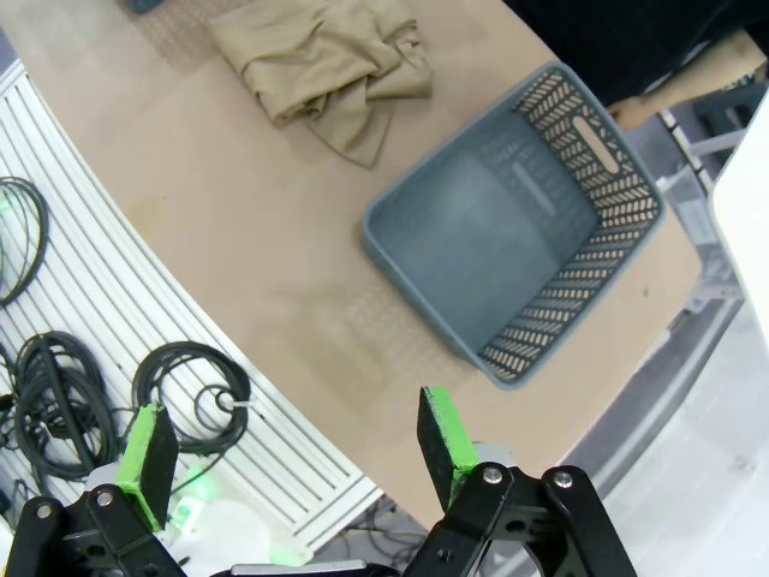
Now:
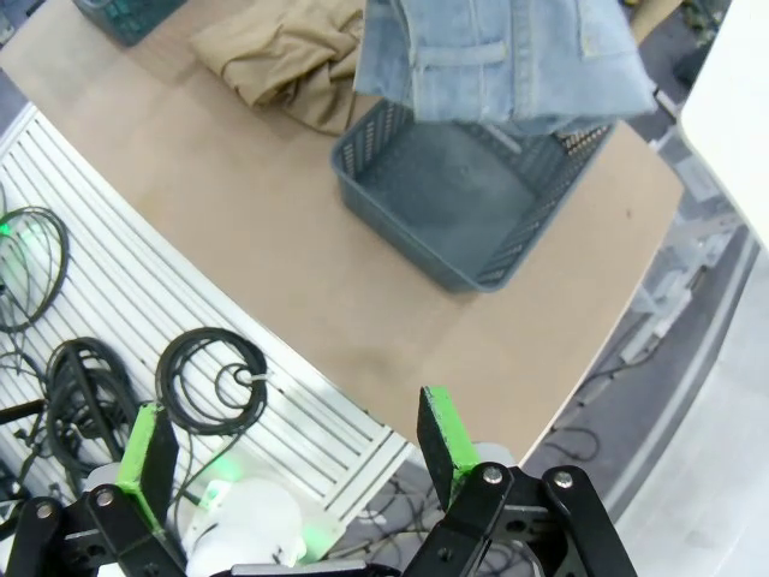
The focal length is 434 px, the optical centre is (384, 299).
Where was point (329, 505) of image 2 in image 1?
[299, 531]
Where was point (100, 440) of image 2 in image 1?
[69, 441]
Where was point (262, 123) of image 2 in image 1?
[282, 136]
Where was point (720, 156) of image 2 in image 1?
[741, 240]
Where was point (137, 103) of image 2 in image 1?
[139, 87]
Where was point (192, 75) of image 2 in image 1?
[208, 60]
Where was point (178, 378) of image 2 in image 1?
[156, 389]
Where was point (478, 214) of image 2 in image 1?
[500, 279]
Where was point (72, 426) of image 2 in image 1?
[41, 424]
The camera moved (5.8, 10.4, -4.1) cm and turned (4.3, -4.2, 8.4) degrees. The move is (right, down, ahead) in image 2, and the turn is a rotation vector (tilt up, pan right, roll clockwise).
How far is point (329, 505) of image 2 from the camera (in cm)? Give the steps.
Same point in image 1: (299, 531)
Lens distortion: too large to triangulate
Depth ≈ 65.2 cm
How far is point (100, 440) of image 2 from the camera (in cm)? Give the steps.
Same point in image 1: (69, 441)
Lens distortion: too large to triangulate
Depth ≈ 63.0 cm
